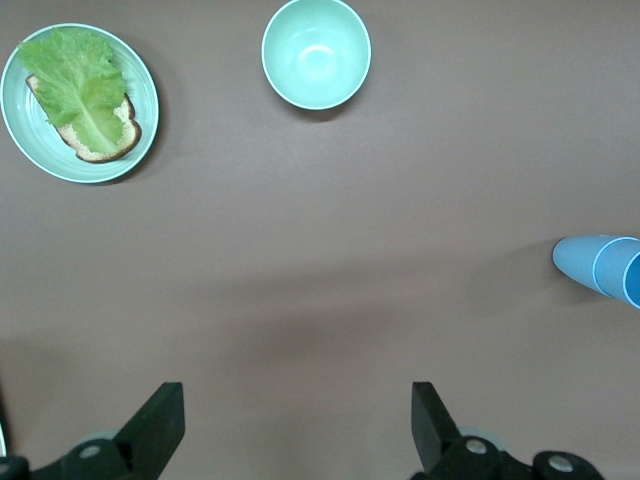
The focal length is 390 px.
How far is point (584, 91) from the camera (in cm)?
54.6
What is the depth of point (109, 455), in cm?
10.2
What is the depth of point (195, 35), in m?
0.518
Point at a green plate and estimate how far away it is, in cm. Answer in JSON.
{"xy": [21, 126], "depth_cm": 51.2}
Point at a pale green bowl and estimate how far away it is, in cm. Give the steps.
Location: (315, 53)
Edge pixels: (261, 55), (371, 55)
Apparent span = 371 - 261 = 110 px
Physical span ≈ 13.7 cm
Depth = focal length * physical span / apparent span = 390 * 13.7 / 110 = 48.6 cm
